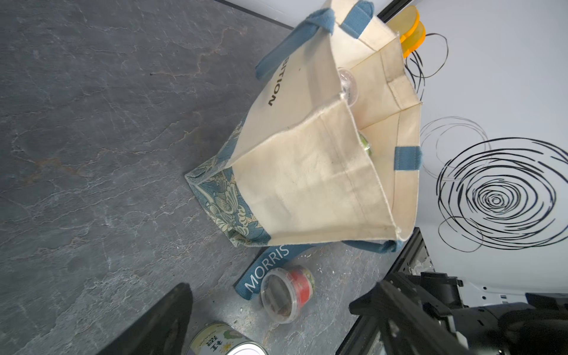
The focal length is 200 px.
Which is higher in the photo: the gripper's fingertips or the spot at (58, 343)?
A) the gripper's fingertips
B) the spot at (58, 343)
A
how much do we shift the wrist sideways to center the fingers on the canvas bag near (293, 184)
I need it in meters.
Right 0.011 meters
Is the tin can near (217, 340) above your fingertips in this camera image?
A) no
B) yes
A
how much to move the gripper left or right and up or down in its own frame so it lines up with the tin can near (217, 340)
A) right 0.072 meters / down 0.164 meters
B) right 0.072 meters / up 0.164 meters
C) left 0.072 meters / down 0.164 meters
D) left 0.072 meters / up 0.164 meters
C
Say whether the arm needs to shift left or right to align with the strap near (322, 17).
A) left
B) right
B
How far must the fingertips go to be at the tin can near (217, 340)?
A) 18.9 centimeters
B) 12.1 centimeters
A
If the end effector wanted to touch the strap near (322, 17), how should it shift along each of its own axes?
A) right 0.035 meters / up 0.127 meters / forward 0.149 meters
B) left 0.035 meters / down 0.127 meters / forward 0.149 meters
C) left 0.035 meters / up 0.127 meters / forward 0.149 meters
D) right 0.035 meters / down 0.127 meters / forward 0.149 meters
A
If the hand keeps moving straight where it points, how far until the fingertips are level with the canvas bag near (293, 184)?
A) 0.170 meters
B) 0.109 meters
B
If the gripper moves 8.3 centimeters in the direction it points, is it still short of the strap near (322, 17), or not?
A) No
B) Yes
B
